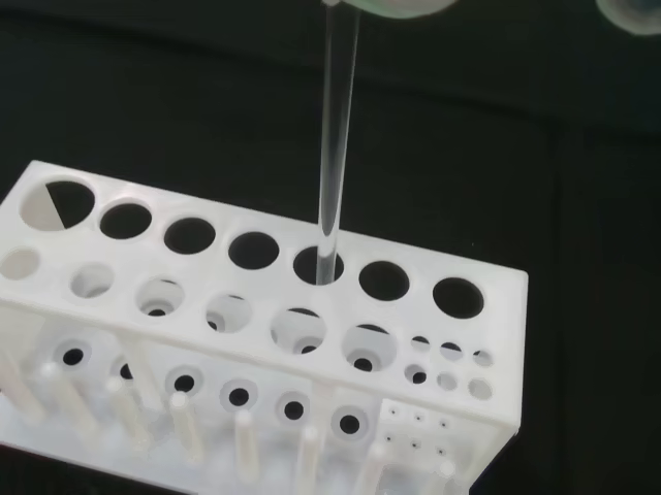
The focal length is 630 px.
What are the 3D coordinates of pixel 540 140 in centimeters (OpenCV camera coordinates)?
(14.7, -7.7, 45.1)

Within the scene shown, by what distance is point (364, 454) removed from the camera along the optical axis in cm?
30.2

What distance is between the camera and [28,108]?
0.43 metres

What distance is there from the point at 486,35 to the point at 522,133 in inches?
4.47

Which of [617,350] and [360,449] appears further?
[617,350]

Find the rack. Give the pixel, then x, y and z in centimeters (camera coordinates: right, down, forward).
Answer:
(155, 268), at (-7.3, 0.8, 25.8)

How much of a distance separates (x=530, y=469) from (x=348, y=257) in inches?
5.68

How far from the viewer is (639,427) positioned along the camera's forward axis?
1.079ft

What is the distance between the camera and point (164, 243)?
0.872 ft

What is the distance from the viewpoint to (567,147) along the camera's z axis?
44.8cm

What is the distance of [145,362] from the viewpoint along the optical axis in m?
0.27

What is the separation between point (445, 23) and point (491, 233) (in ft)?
0.72

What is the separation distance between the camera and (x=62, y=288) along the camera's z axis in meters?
0.25

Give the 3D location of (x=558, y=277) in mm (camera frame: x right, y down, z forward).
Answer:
(135, 18, 381)

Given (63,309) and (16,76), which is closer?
(63,309)

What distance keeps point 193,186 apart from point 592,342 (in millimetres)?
255

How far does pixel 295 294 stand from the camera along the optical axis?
0.26 m

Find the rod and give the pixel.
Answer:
[337, 135]

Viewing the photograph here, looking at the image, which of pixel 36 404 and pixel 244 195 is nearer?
pixel 36 404
